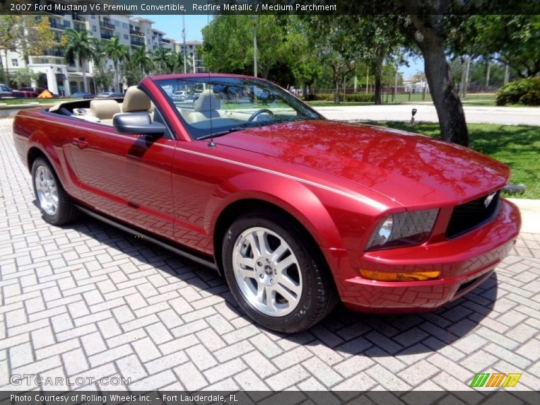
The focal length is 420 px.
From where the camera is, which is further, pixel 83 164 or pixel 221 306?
pixel 83 164

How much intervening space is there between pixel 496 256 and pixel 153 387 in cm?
215

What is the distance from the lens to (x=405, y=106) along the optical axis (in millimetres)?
30219

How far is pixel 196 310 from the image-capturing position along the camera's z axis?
312cm

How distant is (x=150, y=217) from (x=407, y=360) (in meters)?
2.19

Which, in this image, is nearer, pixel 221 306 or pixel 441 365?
pixel 441 365

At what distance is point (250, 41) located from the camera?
116 feet

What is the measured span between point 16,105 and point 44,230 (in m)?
26.1

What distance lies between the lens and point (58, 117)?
462 centimetres

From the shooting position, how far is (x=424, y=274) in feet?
7.27

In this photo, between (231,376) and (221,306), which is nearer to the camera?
(231,376)

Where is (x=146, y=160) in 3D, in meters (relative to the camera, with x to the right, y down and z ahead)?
(-0.97, -0.33, 3.32)

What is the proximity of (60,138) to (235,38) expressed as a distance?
110 ft

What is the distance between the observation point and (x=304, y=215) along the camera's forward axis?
7.73 feet

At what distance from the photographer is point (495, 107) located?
25531 mm

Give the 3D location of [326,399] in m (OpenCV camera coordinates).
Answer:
(0.30, 1.04, 2.20)

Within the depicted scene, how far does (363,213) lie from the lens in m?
2.20

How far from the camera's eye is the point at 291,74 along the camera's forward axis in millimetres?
45031

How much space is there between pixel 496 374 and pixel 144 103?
3.61 metres

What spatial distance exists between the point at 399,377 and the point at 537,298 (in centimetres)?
160

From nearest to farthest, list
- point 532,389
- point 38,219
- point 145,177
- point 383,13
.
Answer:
point 532,389, point 145,177, point 38,219, point 383,13

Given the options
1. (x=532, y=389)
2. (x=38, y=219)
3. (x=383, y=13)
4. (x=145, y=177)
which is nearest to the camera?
(x=532, y=389)

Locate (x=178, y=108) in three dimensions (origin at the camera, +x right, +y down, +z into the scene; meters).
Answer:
(-0.73, -0.75, 3.35)
